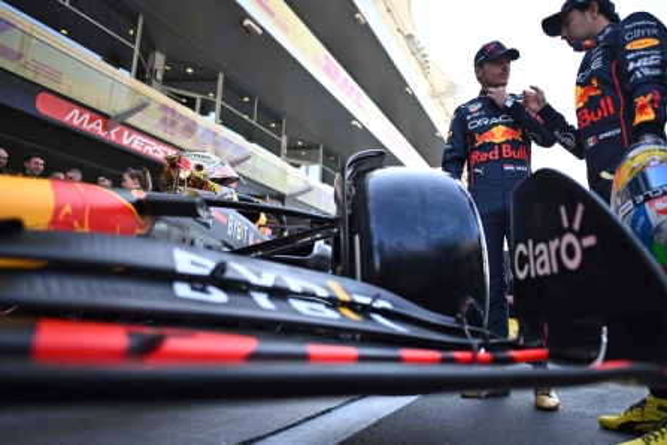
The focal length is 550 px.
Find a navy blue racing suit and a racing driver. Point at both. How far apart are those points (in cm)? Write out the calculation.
Navy blue racing suit: at (617, 126), depth ≈ 208.7 cm
Racing driver: at (494, 173), depth ≈ 280.6 cm
Gap across the image ≈ 35.3 cm
Depth gap = 280.6 − 208.7 = 71.9 cm
Straight-line distance = √(gap across the image² + depth gap²) = √(35.3² + 71.9²) = 80.1 cm
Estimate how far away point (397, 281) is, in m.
1.433
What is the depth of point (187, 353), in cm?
77.9
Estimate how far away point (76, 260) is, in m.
0.906
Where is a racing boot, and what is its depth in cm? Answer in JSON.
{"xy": [639, 415], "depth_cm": 190.7}
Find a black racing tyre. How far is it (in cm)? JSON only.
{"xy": [420, 239], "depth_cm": 147.6}
